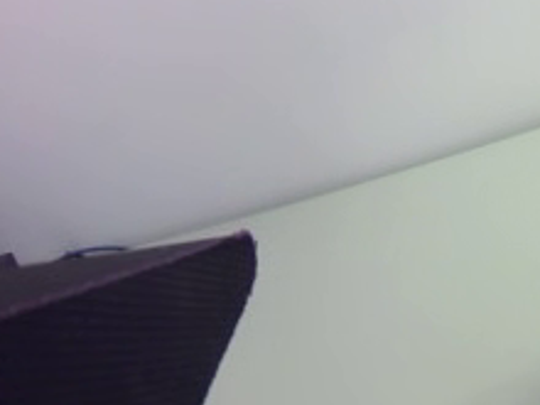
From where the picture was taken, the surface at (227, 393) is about 0.450 m away.
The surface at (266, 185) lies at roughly 0.792 m from the camera.
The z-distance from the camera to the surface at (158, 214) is 0.820 m.
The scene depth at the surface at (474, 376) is 0.363 m.
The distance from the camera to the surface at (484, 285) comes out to 0.454 m.
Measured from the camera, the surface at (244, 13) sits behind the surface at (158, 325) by 0.625 m.
